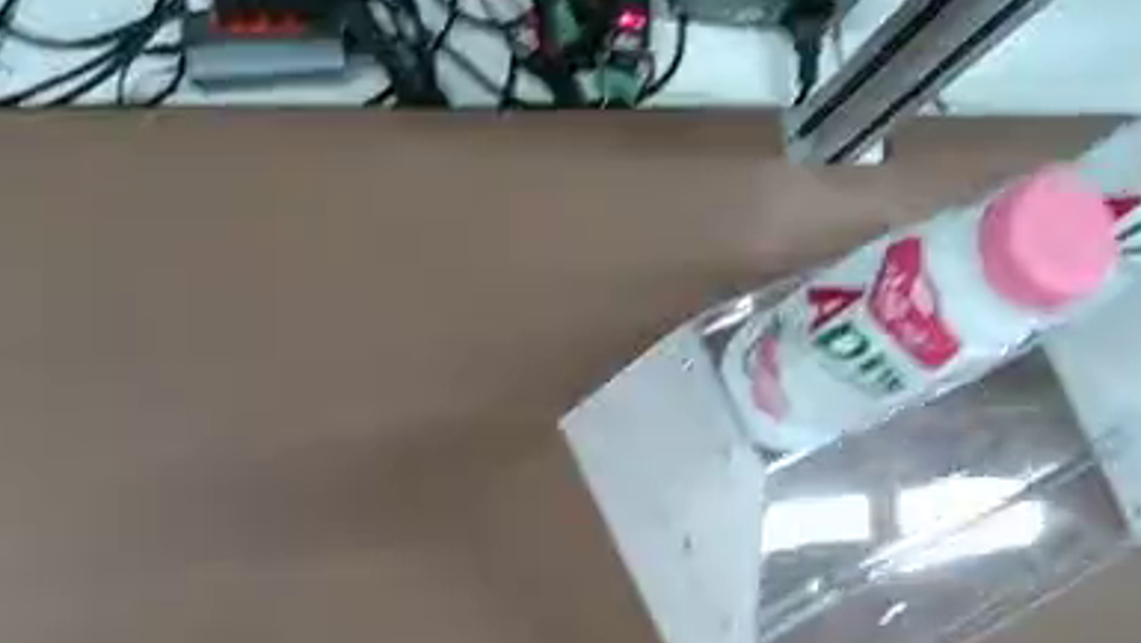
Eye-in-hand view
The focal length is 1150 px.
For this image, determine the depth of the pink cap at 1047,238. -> Around 34.8 centimeters.
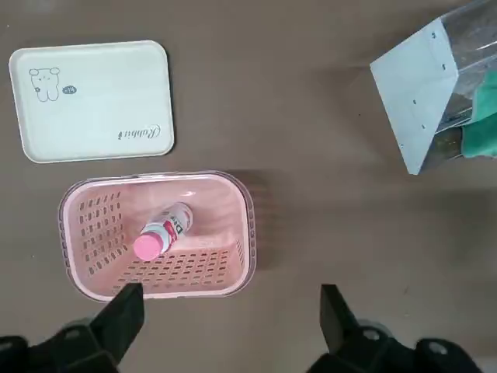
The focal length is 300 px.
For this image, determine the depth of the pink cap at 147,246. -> Around 43.2 centimeters.
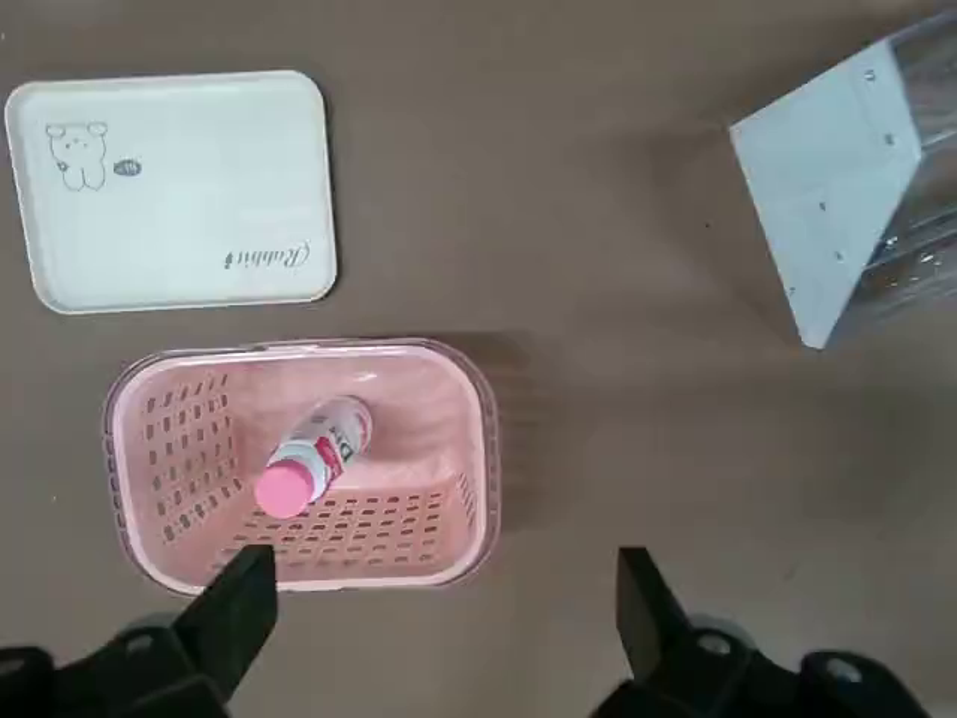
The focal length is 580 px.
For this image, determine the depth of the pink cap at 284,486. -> Around 41.5 centimeters.
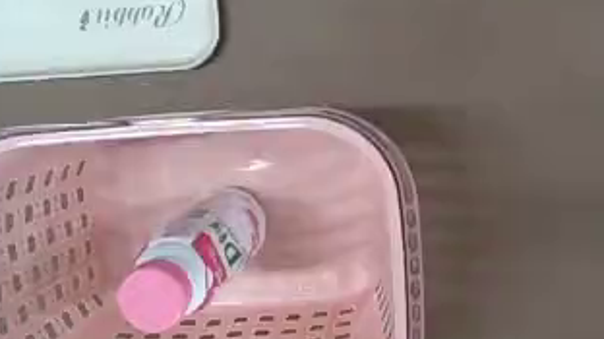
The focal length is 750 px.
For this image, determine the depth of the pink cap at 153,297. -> Around 43.2 centimeters.
